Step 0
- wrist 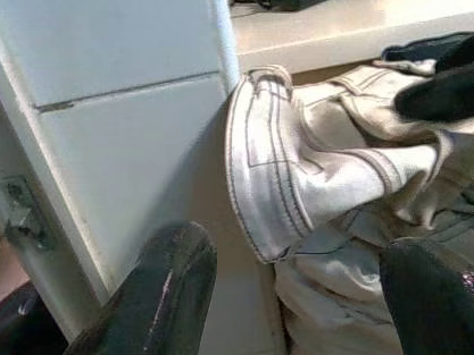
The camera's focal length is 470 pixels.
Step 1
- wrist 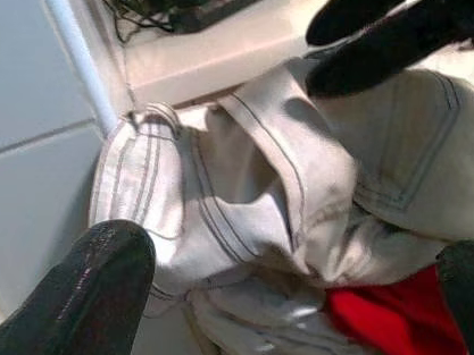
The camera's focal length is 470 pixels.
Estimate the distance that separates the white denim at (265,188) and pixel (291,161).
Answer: 0.021 metres
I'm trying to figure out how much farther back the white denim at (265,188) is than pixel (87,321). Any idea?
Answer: 0.185 metres
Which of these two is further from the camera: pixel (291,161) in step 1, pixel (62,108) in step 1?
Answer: Pixel (62,108) in step 1
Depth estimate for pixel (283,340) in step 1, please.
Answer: 0.314 metres
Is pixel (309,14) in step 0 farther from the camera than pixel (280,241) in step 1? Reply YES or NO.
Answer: YES
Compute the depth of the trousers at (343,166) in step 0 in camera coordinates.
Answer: 0.257 metres
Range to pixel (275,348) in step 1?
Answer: 0.320 metres
